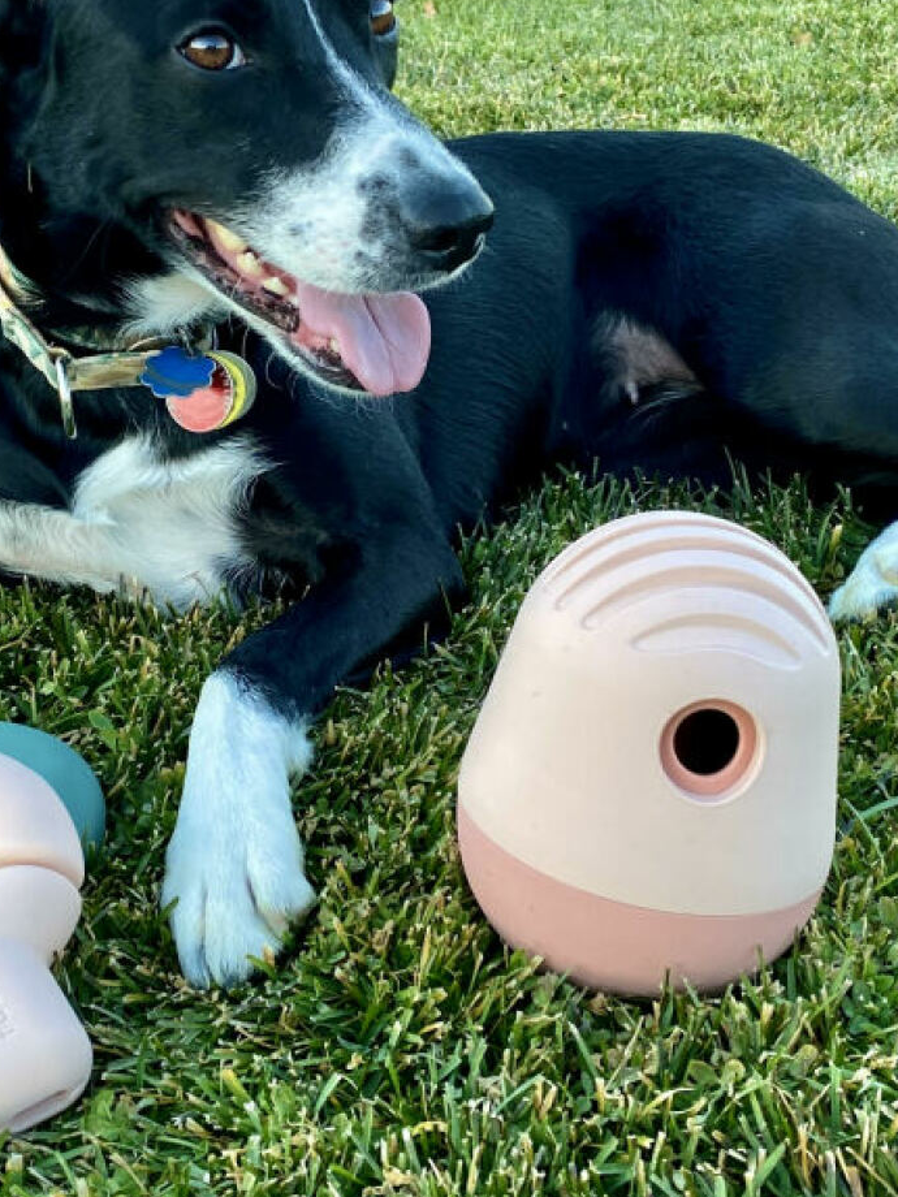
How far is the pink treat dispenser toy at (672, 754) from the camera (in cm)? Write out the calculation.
Edges: (654, 510), (654, 994)
Physical size ≈ 15.9 cm
Apparent size = 994 − 510 = 484 px
Focal length ≈ 2410 px
Distance = focal length × physical size ÷ apparent size = 2410 × 15.9 ÷ 484 = 79.2 cm
